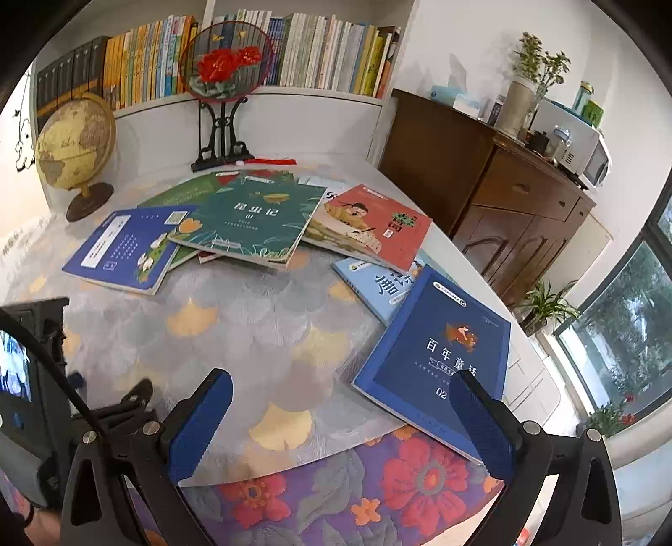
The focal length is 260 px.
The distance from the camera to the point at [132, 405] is 13.2 cm.
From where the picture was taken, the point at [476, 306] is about 33.5 cm away.
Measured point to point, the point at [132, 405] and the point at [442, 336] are 31.2 cm apart.
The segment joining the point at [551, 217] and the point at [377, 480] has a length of 100.1 cm.
